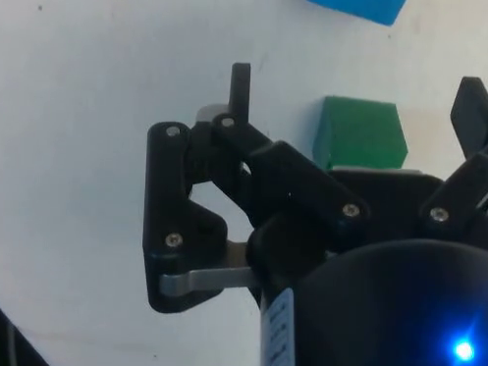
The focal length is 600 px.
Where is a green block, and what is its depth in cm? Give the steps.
Pixel: (359, 132)
Opposite edges: (316, 132), (403, 132)
Size in the image = 403 - 316 = 87 px
Physical size ≈ 5.9 cm
Distance from the camera = focal length · physical size / size in the image = 600 · 5.9 / 87 = 40.7 cm
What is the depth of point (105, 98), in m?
0.40
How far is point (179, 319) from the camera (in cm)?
59.1
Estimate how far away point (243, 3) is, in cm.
35.7
